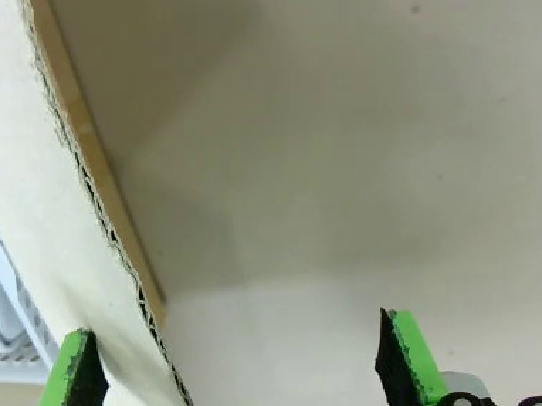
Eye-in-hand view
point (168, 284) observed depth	32.0 centimetres
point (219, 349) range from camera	34.0 centimetres
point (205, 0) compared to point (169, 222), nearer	Point (205, 0)
